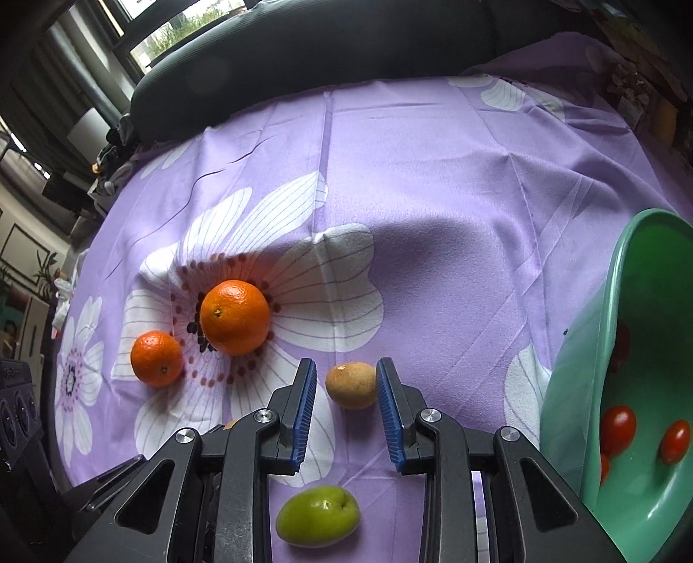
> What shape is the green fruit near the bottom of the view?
Oval, like an egg
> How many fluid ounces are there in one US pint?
16 fluid ounces
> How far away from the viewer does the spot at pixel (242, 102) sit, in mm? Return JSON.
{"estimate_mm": 358}
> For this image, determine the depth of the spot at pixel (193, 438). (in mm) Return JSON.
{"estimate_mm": 62}
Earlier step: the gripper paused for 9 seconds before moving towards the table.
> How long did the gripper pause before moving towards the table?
9 seconds
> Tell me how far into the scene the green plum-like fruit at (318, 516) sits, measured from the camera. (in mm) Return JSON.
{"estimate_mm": 89}
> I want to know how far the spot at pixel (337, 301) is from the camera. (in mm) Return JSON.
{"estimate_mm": 154}
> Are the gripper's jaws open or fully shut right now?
The gripper's jaws are open, with a gap between them.
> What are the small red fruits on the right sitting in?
The small red fruits are in the green container.
